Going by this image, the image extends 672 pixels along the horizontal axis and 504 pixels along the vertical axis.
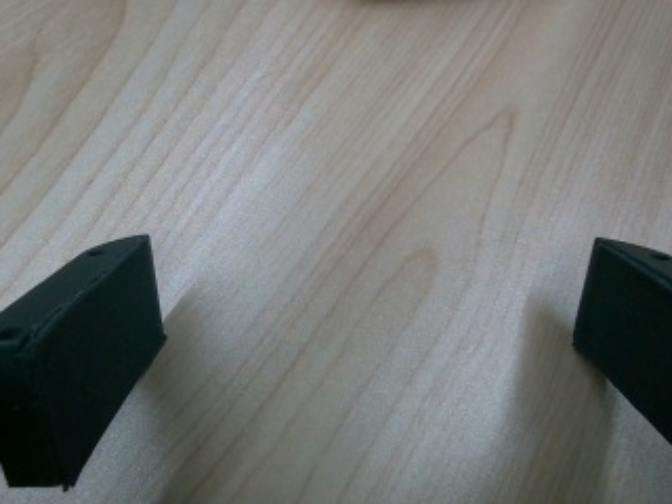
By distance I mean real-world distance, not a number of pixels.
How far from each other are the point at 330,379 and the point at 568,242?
0.065m

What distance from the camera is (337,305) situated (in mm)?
102

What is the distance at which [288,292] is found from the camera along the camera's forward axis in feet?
0.337

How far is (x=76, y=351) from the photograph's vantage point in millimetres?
64

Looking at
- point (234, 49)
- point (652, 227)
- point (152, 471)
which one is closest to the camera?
point (152, 471)

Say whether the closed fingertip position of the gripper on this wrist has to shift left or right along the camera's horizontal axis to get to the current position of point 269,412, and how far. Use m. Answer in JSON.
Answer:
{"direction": "left", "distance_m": 0.022}

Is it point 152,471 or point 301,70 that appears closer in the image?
point 152,471

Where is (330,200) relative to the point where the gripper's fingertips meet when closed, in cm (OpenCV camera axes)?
(-1.0, -1.9, 0.0)

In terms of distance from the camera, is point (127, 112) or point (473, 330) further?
point (127, 112)

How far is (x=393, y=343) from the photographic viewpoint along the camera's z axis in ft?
0.323

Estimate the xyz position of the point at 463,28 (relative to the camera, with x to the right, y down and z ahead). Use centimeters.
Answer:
(3.9, -6.8, 13.8)

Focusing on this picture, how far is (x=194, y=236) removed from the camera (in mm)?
108

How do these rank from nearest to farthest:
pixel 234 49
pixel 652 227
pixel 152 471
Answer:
1. pixel 152 471
2. pixel 652 227
3. pixel 234 49

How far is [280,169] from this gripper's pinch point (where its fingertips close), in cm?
3.6

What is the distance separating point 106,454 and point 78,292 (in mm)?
42

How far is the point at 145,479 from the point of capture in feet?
0.285

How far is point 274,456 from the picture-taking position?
0.292 ft

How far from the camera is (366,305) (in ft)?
0.334

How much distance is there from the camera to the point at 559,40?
0.449 ft

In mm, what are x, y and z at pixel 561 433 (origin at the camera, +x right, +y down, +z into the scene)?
(45, 36, 91)

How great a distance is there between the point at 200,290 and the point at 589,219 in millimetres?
95

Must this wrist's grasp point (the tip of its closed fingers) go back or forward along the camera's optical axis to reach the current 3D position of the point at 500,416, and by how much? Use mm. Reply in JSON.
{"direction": "back", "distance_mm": 20}

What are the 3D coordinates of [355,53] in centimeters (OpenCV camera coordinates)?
(0.6, -5.8, 13.3)

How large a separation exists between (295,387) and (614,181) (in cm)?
9.4

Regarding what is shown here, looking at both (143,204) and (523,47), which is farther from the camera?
(523,47)

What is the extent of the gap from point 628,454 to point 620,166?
0.230ft

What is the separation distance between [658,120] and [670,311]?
8.0 cm
